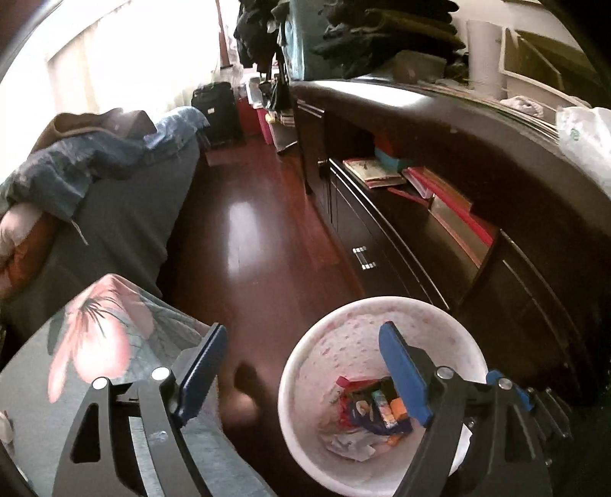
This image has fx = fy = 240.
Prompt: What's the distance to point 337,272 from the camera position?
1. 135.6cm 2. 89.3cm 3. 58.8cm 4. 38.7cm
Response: 2.

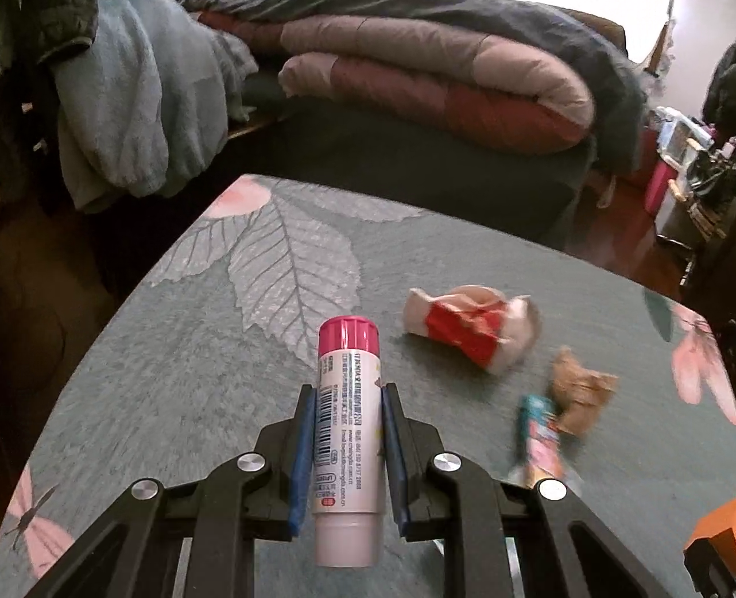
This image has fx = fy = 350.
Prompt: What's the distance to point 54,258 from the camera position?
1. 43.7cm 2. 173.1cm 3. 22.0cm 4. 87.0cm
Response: 4.

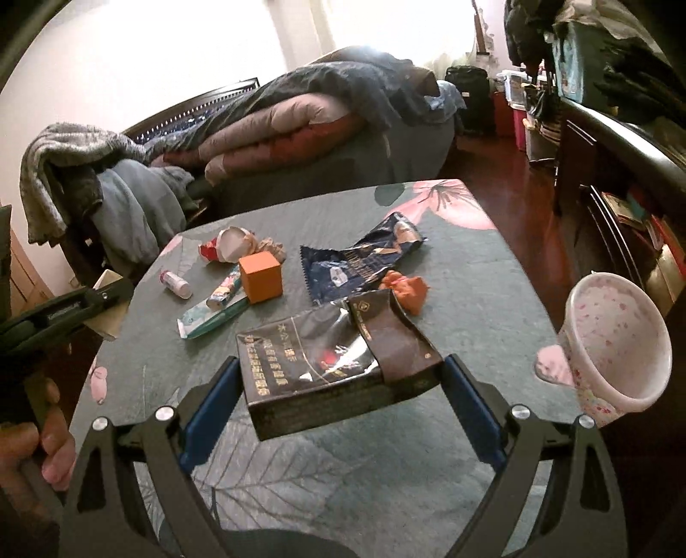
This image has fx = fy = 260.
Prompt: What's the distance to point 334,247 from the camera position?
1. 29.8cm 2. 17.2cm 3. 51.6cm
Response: 1.

